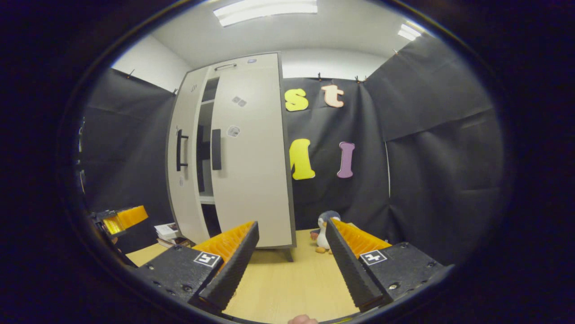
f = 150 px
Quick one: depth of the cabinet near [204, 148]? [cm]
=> 76.1 cm.
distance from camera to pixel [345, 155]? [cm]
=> 97.3 cm.
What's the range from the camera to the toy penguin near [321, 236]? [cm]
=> 61.6 cm.
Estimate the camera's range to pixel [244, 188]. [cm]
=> 45.6 cm.
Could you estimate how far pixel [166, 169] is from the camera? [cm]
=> 43.7 cm.
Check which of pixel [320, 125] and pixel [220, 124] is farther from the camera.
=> Pixel [320, 125].
